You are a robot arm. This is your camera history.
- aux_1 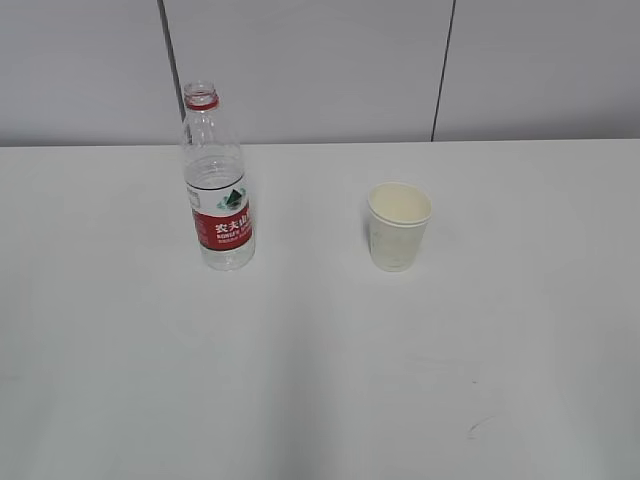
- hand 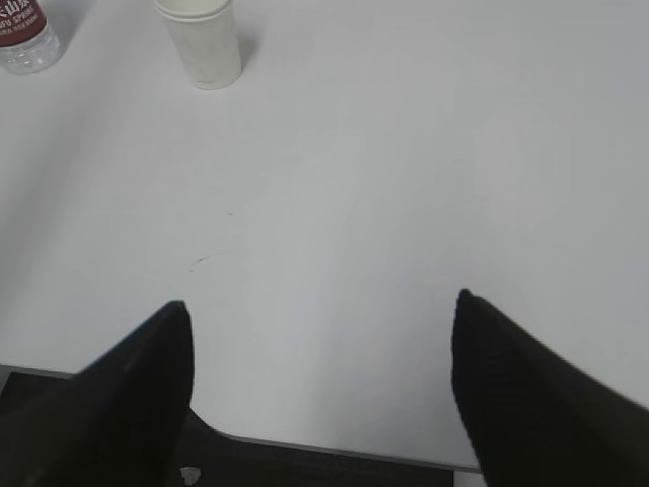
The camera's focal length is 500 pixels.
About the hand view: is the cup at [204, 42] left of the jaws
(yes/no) yes
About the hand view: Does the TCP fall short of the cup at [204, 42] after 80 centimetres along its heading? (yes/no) no
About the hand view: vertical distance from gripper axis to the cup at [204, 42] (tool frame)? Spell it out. up four centimetres
